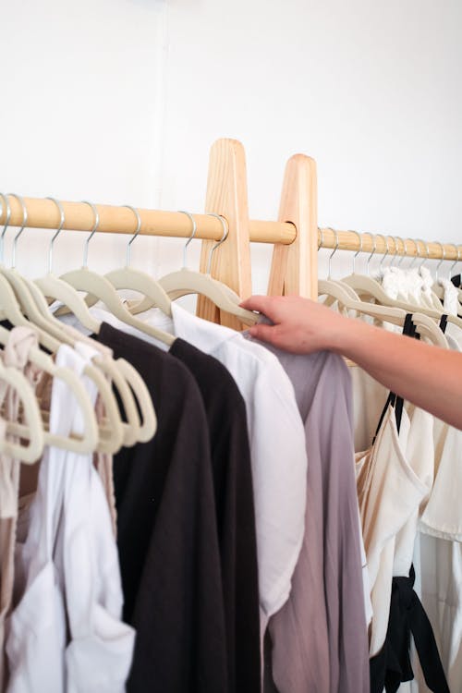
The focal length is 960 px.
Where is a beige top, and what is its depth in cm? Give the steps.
Pixel: (393, 504)
Edges: (372, 654), (404, 410)
Apparent size = √((404 - 372)² + (654 - 410)²) = 246 px
True size ≈ 36.7 cm
Distance = focal length × true size / apparent size = 960 × 36.7 / 246 = 143.2 cm
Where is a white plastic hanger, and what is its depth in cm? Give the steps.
Pixel: (109, 293)
Edges: (87, 202), (168, 345)
Apparent size = √((168 - 87)² + (345 - 202)²) = 164 px
True size ≈ 20.9 cm
Distance = focal length × true size / apparent size = 960 × 20.9 / 164 = 122.3 cm
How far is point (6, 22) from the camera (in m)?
1.44
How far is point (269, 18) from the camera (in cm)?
181.2
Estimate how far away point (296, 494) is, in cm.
115.3
